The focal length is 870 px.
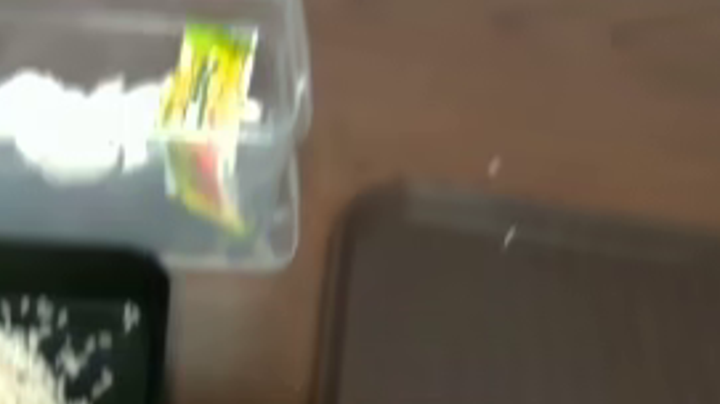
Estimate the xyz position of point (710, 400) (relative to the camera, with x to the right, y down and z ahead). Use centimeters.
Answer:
(18.8, 10.7, 47.9)

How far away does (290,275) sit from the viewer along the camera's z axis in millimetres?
488

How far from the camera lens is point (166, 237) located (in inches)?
18.69

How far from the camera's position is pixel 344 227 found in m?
0.514

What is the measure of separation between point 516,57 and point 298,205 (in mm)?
231

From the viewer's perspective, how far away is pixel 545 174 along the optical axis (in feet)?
1.902

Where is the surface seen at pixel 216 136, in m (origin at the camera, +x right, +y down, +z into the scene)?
(-0.071, -0.032, 0.420)

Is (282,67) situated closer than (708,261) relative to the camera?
Yes

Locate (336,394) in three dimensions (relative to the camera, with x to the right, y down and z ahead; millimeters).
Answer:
(-13, 99, 440)

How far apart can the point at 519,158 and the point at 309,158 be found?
5.53 inches

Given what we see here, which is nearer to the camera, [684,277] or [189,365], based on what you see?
[189,365]

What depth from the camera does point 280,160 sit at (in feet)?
1.440

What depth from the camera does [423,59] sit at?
0.641 meters

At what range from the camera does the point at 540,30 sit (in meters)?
0.685

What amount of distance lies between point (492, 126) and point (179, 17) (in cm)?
22.5

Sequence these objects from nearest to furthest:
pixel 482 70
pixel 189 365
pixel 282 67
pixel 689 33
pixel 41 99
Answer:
1. pixel 189 365
2. pixel 282 67
3. pixel 41 99
4. pixel 482 70
5. pixel 689 33

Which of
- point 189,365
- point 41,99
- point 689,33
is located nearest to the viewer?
point 189,365

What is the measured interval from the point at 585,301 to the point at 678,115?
0.662 feet

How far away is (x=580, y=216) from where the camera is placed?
554mm

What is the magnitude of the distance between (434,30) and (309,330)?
0.293 m

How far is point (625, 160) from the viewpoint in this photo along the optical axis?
0.600 metres

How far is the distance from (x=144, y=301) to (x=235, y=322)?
1.95 inches

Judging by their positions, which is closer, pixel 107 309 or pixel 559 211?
pixel 107 309
